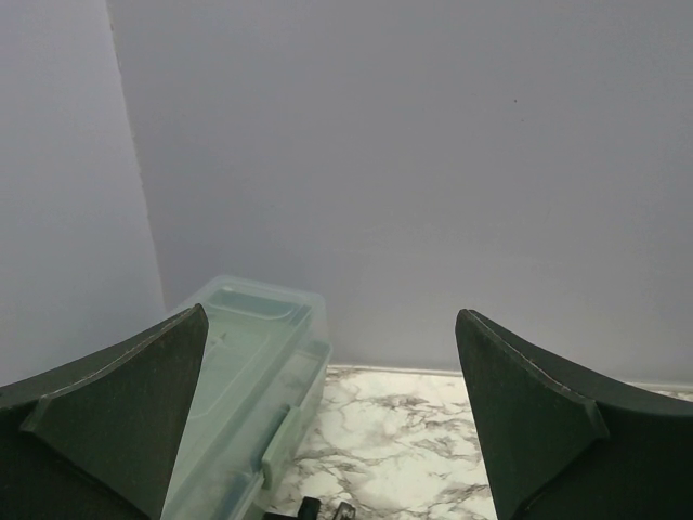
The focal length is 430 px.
Based on this wrist cam shot, is the translucent plastic box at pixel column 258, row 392 left of where the TCP is now?
=> yes
Please estimate how far the translucent plastic box lies ahead of the gripper tips along its pointing axis. Give it in millimeters.
=> 113
